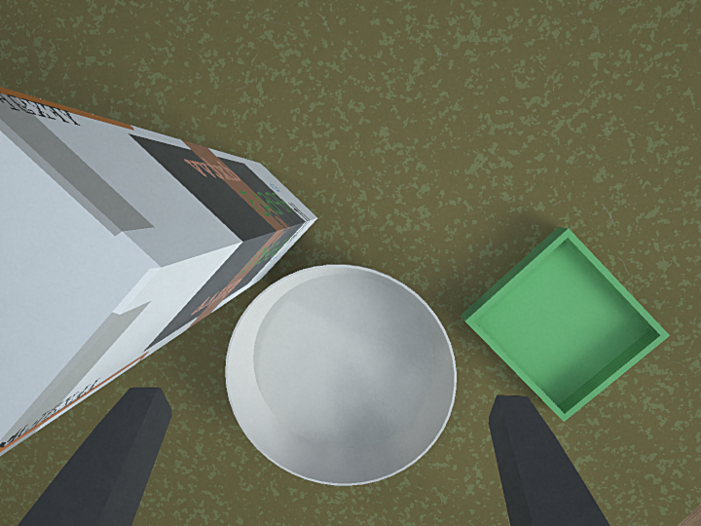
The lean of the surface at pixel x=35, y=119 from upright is 0 deg.
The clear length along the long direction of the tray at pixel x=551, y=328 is 6.0 cm.
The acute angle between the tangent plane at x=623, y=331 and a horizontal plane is 0 deg.
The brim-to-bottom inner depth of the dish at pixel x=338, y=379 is 1.8 cm.
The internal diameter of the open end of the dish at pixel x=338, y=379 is 10.0 cm.
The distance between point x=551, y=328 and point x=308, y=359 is 11.5 cm.
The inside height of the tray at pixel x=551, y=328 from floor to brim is 0.8 cm.
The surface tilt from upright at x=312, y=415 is 90 deg.
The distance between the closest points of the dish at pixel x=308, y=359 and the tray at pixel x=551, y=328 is 1.2 cm.
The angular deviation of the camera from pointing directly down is 9 deg.
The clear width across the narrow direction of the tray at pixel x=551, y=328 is 5.4 cm.
